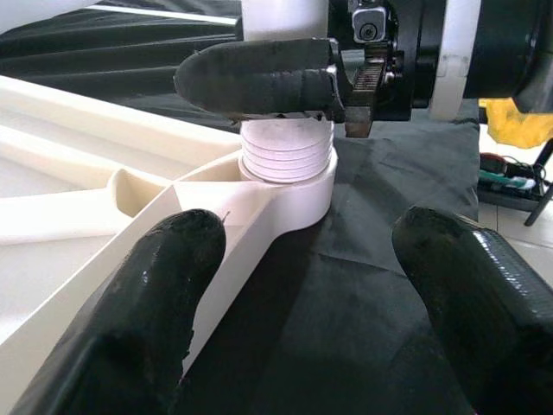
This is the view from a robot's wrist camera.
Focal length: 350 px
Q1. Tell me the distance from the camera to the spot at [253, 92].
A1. 107 millimetres.

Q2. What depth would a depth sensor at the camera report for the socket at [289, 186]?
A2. 186 millimetres.

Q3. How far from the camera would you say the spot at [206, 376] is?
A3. 154 millimetres.

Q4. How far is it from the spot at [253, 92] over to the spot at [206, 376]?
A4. 120 millimetres.

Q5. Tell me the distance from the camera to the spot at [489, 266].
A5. 66 millimetres.

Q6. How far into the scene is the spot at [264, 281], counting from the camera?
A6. 190 millimetres.

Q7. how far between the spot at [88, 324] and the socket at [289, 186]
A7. 137 millimetres.

